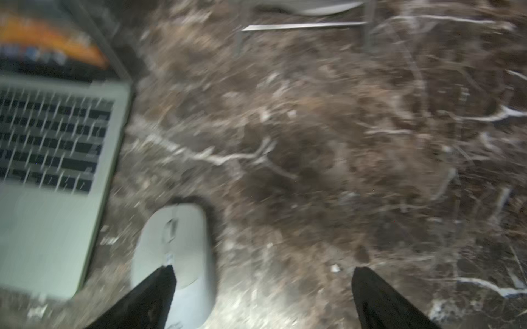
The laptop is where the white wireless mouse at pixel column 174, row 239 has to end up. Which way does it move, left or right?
left
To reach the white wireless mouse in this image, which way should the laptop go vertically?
down
